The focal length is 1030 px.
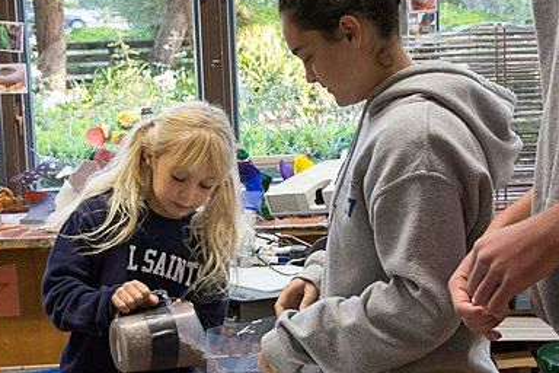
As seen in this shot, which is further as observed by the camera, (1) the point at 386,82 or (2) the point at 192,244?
(2) the point at 192,244

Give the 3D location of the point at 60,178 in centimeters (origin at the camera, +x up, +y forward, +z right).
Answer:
(3, 434, -92)

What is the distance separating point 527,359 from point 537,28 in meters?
2.40

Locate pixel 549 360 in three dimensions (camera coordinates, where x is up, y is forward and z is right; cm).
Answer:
(-59, 344, 91)

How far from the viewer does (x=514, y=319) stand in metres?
3.91

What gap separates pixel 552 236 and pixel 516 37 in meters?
2.58

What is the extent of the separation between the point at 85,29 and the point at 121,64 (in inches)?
8.4

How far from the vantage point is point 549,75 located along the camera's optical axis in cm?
151

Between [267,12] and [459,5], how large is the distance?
32.7 inches

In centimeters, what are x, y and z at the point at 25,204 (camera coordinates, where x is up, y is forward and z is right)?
(-7, 419, -103)

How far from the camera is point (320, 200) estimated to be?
3.87 m

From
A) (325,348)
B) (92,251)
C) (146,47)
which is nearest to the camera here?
(325,348)

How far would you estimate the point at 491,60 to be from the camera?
3683 mm

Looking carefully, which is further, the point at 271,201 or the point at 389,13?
the point at 271,201

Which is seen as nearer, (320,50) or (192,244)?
(320,50)

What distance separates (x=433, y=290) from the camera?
1.50 metres

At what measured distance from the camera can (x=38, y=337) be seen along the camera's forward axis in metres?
3.82

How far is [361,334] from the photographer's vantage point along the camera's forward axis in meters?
1.54

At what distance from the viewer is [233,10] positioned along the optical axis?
4.46m

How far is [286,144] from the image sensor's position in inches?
179

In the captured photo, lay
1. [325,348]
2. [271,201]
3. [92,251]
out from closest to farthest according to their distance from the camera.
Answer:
[325,348] < [92,251] < [271,201]

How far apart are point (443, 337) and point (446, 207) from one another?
0.20m

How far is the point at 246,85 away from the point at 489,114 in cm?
290
